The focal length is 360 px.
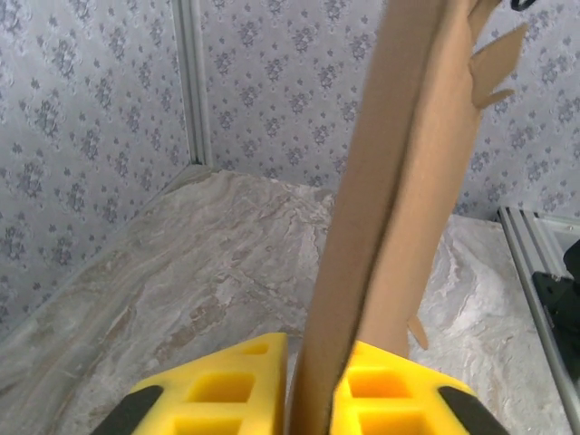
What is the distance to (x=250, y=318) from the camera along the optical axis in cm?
51.6

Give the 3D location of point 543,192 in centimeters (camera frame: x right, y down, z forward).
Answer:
(53.1, -5.4, 75.1)

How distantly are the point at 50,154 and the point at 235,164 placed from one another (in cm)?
46.7

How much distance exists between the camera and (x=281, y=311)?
0.530 meters

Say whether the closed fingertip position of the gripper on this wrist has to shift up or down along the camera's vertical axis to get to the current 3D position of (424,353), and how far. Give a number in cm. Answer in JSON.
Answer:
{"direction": "down", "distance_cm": 15.2}

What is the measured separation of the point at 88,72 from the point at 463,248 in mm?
704

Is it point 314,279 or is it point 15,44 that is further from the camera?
point 314,279

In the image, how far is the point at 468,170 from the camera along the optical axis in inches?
30.18

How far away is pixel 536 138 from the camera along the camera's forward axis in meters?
0.694

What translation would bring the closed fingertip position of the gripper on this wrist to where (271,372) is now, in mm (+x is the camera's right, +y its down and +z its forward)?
(-6, -6, -26)

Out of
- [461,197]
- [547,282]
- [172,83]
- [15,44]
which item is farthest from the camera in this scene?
[461,197]

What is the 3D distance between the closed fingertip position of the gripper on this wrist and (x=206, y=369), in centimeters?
3.1

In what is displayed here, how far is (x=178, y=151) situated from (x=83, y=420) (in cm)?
58.4

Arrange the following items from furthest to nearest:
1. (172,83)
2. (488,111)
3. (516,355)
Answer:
(172,83)
(488,111)
(516,355)

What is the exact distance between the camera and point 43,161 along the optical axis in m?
0.488

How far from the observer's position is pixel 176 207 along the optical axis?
0.718 m

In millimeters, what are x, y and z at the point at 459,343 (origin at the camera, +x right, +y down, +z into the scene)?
(235, 179, 501)

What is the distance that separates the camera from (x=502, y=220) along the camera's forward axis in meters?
0.761

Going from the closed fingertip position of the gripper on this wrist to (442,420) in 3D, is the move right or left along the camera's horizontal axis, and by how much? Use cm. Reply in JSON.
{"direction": "right", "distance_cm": 2.1}

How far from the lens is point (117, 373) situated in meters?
0.436

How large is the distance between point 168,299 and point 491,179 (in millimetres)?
691

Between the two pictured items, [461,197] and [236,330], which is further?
[461,197]

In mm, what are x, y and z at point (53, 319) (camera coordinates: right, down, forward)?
(-338, 142, 492)

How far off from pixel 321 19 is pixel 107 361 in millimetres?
669

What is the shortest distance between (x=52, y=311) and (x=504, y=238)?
0.798 meters

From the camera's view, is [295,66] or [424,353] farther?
[295,66]

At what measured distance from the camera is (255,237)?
0.660m
